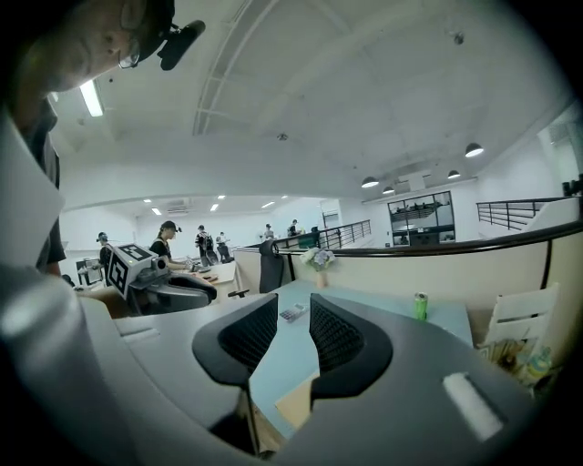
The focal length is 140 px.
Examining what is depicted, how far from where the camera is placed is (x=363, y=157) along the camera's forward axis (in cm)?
404.5

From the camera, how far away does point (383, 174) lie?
5213mm

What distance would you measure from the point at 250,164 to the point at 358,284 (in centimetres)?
304.3

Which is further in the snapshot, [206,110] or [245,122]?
[245,122]

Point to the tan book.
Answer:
(296, 401)

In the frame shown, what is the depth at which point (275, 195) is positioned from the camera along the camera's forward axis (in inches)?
134.33

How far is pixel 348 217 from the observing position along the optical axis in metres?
5.66

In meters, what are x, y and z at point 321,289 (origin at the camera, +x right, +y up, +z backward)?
(0.209, -0.474, -0.929)

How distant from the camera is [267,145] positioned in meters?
3.06

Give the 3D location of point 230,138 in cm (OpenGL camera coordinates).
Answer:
(-136.2, 188.5, -254.6)

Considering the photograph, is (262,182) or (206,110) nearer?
(206,110)

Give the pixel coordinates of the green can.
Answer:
(419, 307)

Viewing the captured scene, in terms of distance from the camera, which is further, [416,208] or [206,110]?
[416,208]

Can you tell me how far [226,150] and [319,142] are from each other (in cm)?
236.9

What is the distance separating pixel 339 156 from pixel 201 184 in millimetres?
3909

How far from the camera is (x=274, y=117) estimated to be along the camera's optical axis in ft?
7.98

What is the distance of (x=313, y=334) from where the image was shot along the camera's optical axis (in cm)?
9.0

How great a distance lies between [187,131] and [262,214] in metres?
4.54

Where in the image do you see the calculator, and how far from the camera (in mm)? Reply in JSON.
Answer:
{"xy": [293, 312], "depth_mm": 666}

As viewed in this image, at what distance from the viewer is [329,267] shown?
96.8cm
